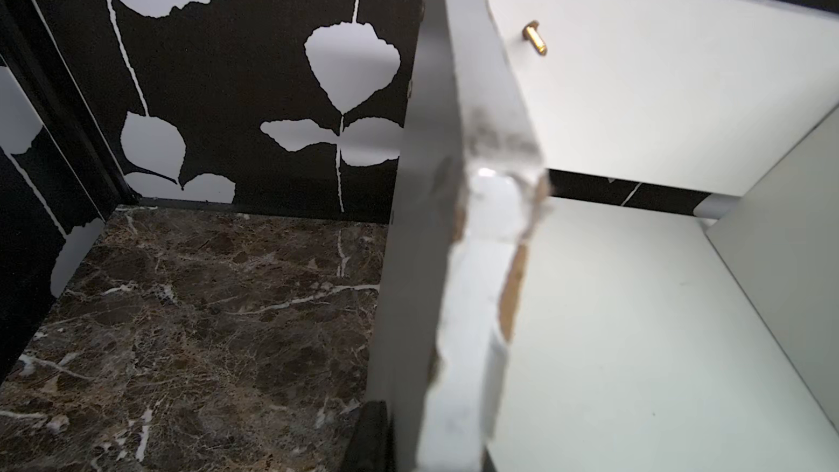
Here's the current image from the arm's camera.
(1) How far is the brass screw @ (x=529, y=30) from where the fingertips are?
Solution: roughly 12.9 centimeters
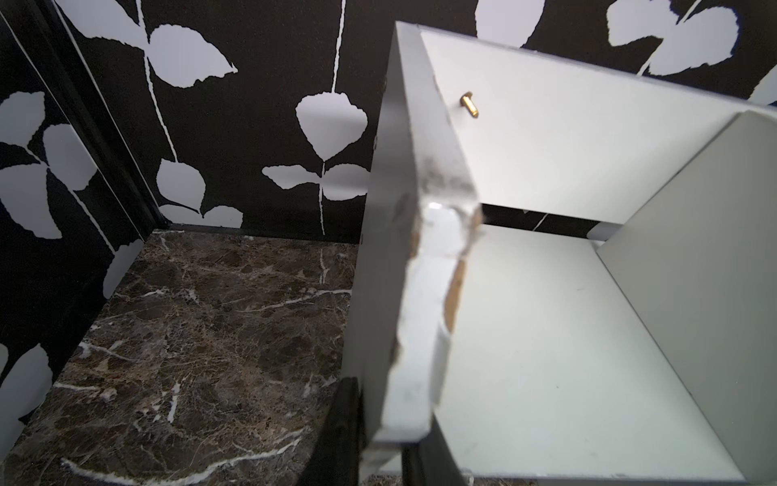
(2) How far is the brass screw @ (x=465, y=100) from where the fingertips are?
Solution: roughly 13.2 centimeters
